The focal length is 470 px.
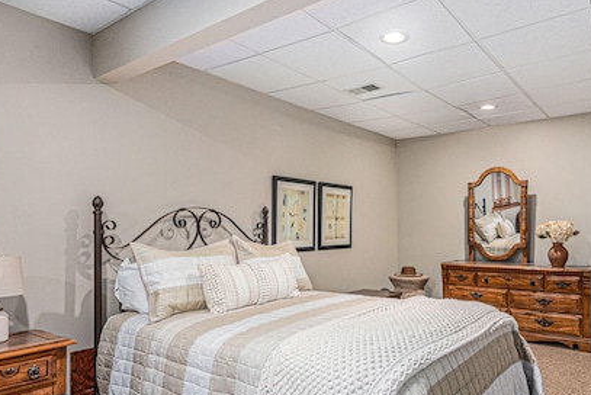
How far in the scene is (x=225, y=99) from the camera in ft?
13.4

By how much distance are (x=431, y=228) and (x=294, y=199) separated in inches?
87.8

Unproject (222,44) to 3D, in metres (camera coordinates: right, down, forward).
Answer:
(-0.47, -1.03, 3.31)

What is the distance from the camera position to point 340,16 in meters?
2.80

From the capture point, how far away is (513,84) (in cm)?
385

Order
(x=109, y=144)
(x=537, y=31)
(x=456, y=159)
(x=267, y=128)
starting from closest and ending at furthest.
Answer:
(x=537, y=31), (x=109, y=144), (x=267, y=128), (x=456, y=159)

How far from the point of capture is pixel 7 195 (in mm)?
2890

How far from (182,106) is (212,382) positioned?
2276 mm

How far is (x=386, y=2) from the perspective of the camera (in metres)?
2.60

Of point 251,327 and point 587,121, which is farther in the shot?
point 587,121

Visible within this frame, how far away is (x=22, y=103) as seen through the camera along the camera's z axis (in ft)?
9.78

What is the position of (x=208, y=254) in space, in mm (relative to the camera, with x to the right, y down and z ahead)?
(-565, 387, 3188)

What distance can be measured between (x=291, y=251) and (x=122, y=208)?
1264mm

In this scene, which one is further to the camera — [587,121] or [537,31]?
[587,121]

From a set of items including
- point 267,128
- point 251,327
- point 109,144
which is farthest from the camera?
point 267,128

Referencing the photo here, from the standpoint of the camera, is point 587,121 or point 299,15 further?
point 587,121

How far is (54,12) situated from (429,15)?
86.6 inches

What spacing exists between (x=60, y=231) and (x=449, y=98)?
3.32 meters

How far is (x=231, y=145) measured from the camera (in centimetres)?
410

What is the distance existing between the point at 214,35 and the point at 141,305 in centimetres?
161

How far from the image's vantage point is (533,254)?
5024mm

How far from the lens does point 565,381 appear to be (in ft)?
11.2

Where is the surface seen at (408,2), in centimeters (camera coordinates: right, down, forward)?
(63, -107, 258)
